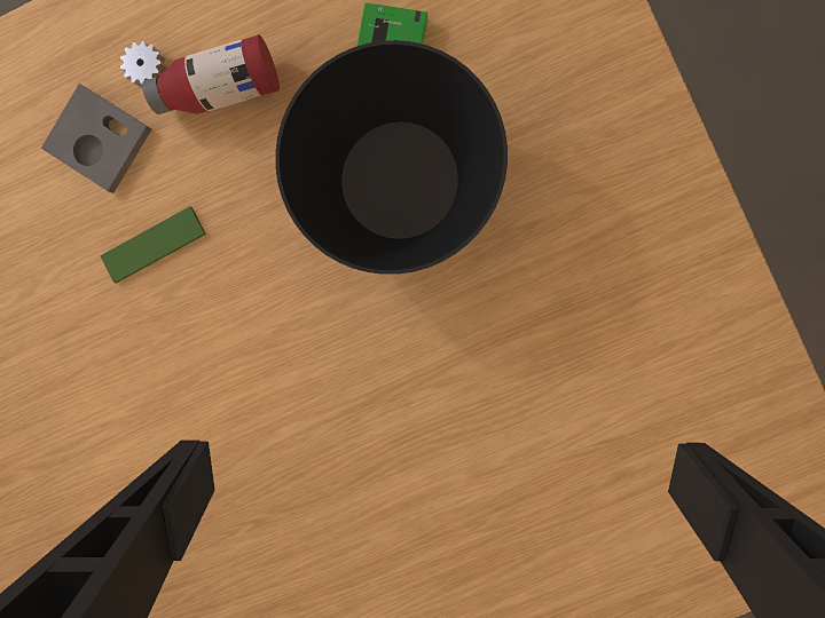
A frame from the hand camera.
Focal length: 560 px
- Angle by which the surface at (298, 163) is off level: 71 deg
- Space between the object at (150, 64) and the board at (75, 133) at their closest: 2.7 cm
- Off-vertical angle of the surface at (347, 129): 33 deg
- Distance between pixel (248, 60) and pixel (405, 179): 16.6 cm
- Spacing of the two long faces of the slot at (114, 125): 1.1 cm
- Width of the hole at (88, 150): 3.0 cm
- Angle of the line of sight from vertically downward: 4 deg
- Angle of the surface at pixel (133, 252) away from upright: 90 deg
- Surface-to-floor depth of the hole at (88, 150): 0.8 cm
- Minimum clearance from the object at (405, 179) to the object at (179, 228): 11.6 cm
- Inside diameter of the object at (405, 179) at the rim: 17.4 cm
